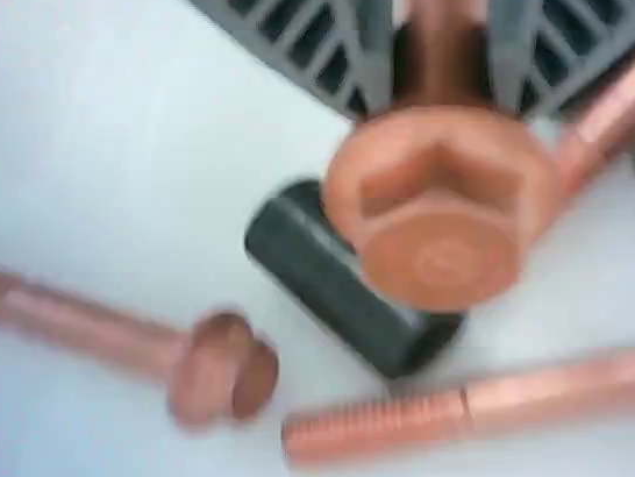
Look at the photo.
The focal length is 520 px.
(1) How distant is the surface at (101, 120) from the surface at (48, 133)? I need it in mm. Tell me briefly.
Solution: Measured in 3D, the distance from the surface at (48, 133) to the surface at (101, 120) is 18 mm.
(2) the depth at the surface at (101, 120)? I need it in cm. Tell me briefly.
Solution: The camera sees the surface at (101, 120) at a depth of 16.8 cm.
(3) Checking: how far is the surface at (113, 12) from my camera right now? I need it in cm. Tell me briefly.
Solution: From the lens, the surface at (113, 12) is about 15.9 cm away.
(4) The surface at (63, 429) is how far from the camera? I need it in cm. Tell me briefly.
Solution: Relative to the camera, the surface at (63, 429) sits at a depth of 20.1 cm.
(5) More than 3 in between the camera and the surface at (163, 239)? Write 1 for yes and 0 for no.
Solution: 1
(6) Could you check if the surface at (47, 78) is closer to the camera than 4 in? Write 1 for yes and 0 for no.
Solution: 0
